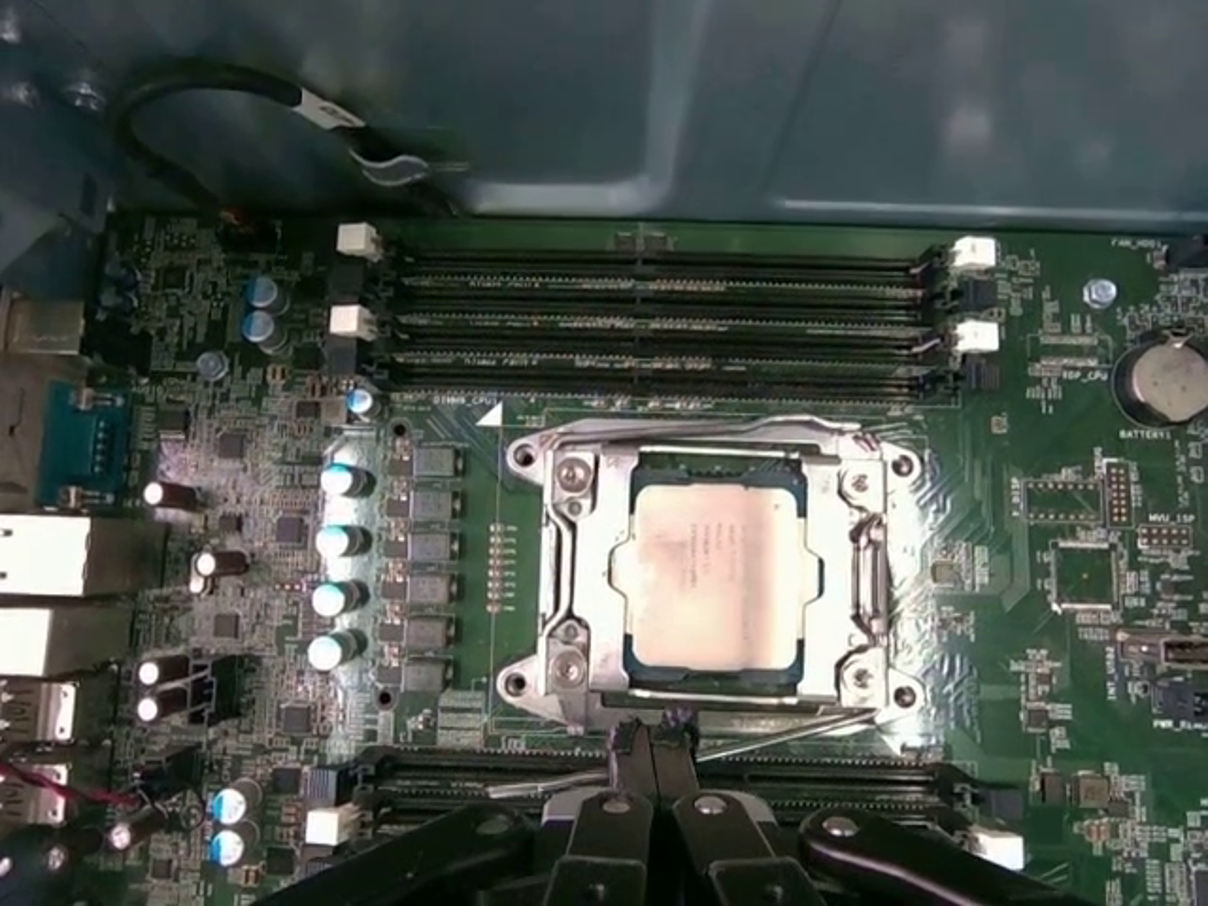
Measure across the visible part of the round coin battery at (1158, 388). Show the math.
True size ≈ 2.3 cm
Edge pixels: (1158, 335), (1158, 425)
Apparent size = 425 − 335 = 90 px
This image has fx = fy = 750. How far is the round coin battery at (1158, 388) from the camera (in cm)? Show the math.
Distance from the camera = focal length × true size ÷ apparent size = 750 × 2.3 ÷ 90 = 19.2 cm
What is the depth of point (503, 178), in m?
0.186
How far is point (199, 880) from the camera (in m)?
0.180
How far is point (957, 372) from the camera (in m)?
0.177
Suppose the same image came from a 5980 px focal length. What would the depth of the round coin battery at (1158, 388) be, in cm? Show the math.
Distance from the camera = focal length × true size ÷ apparent size = 5980 × 2.3 ÷ 90 = 152.8 cm
